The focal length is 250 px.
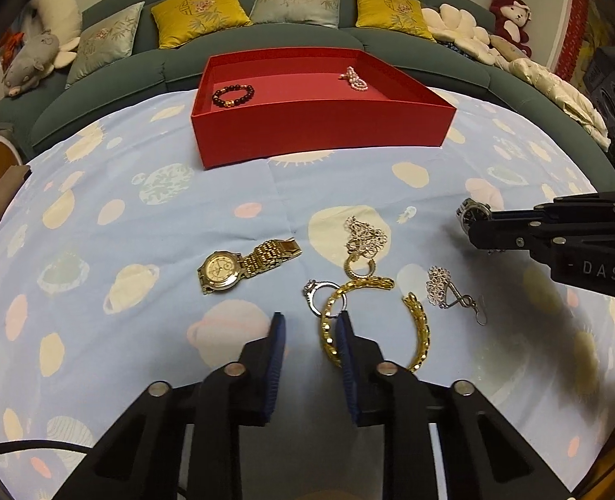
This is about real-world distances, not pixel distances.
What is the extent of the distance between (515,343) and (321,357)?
129mm

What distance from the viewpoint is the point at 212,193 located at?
0.584ft

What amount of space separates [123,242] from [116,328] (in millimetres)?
65

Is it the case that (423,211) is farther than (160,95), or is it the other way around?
(160,95)

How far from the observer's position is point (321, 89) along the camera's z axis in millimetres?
302

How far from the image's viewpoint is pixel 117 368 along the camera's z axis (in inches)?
4.03

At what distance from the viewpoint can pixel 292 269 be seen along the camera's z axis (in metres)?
0.14

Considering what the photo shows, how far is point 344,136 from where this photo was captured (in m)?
0.20

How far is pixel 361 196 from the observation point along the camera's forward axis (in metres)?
0.18

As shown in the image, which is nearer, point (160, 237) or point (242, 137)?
point (160, 237)

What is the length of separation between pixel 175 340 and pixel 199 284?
0.04 meters

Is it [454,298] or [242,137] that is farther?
[242,137]

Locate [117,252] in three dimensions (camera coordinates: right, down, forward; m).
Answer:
(-0.135, 0.001, 0.146)

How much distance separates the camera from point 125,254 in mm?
145

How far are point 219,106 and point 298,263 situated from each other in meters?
0.23

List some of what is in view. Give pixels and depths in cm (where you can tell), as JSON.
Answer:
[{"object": "flower earring", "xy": [444, 290], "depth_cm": 14.0}, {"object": "gold bangle", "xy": [419, 331]}, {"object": "green sofa", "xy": [117, 87]}, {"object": "gold watch", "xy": [237, 265], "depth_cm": 13.4}, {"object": "silver ring", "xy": [315, 285]}, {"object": "hoop", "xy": [347, 268]}]

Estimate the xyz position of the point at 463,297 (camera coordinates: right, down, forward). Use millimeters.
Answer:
(97, 29, 137)

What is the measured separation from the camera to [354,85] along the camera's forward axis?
1.029ft
